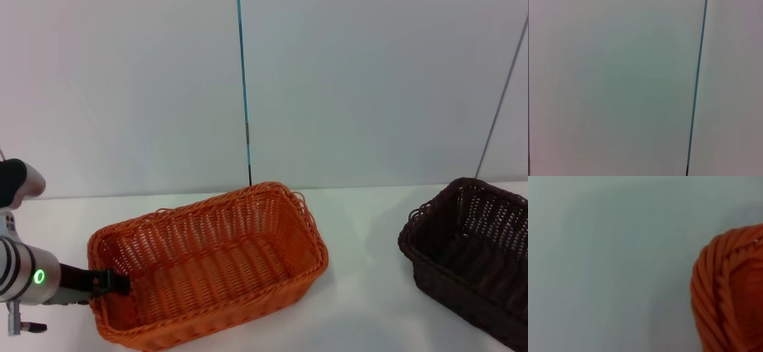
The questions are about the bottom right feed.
### Estimate the real-world distance between the surface at x=644, y=316 and the surface at x=647, y=203. Report lengths in centimeters.
about 7.7 cm

### distance from the surface at x=578, y=297 to the surface at x=537, y=215 (centimeters)?
about 5.9 cm

### Checking: how far is the surface at x=537, y=215 from my camera right now (centimeters)?
about 29.4 cm

### Kindly provide the distance between the surface at x=699, y=239 and the surface at x=605, y=302. Report lengths in centimeters.
about 7.8 cm

### What's the camera depth reading for the surface at x=644, y=316 (centimeters)?
about 28.0 cm

